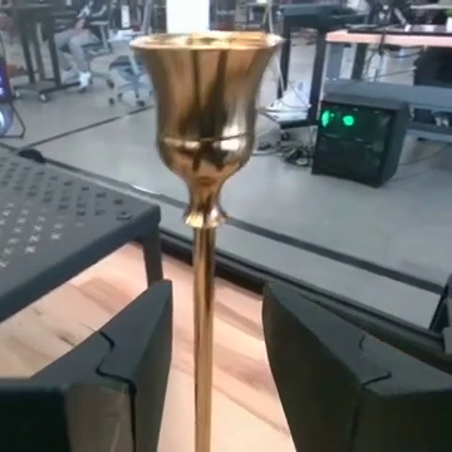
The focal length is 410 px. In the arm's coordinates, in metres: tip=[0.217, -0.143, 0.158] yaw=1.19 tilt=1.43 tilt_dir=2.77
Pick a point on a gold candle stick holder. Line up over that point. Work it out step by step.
Gold candle stick holder: pixel (206, 67)
Spot straight below the gripper: (219, 297)
Offset right in the picture ~ -0.003 m
Offset up in the picture ~ -0.003 m
Picture right, in the arm's axes = (cos(yaw), sin(yaw)) = (cos(1.19), sin(1.19)) = (0.372, 0.928)
Picture up, in the arm's axes = (-sin(yaw), cos(yaw)) = (-0.928, 0.372)
Move = offset right * picture right + offset up * picture up = -0.003 * (0.372, 0.928) + (-0.003) * (-0.928, 0.372) = (0.002, -0.004) m
Goal = tip + move = (0.217, -0.143) + (0.002, -0.004) = (0.219, -0.147) m
Length of the move = sqrt(0.002**2 + (-0.004)**2) = 0.004 m
Already lined up (within 0.02 m)? 0.004 < 0.02, so yes
